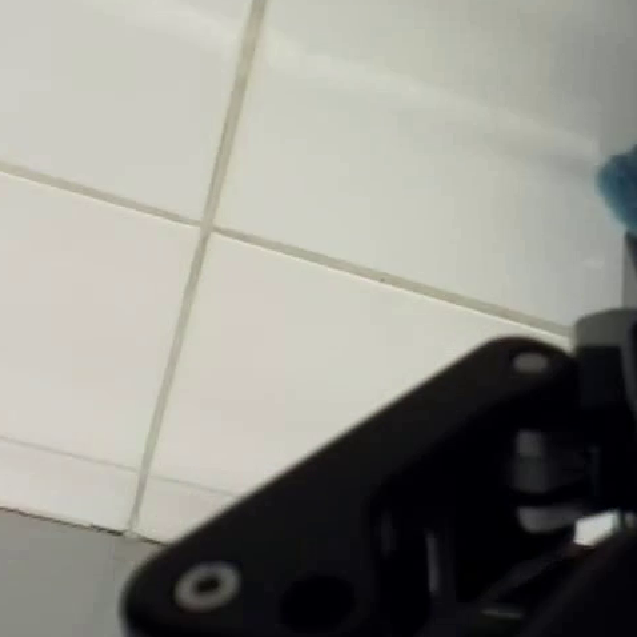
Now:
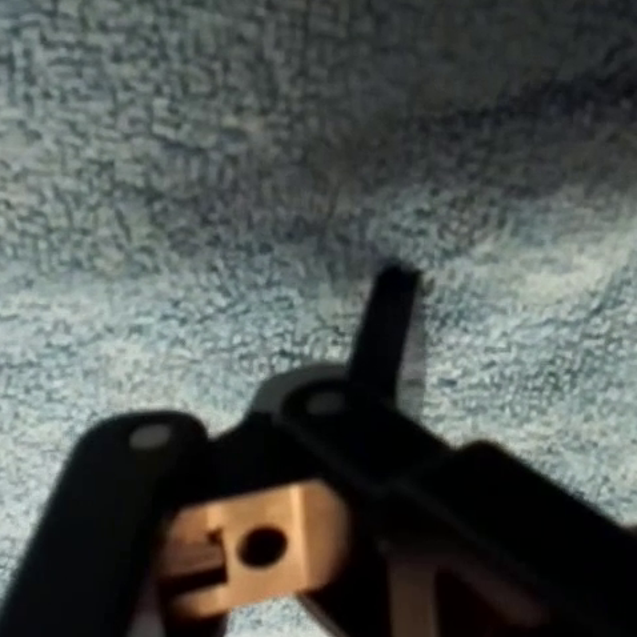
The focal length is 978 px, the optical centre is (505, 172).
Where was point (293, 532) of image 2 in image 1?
moved
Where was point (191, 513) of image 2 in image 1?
on the gripper
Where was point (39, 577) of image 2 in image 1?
on the gripper
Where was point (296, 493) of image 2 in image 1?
moved
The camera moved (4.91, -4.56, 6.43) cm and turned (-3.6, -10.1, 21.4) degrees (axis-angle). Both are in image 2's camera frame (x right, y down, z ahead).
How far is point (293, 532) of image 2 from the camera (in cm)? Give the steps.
Same point in image 1: it moved, so can't triangulate
Depth by eye ≈ 11.6 cm
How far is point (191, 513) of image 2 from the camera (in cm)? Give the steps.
Same point in image 1: it moves with the camera, so can't triangulate
Depth by eye ≈ 10.2 cm
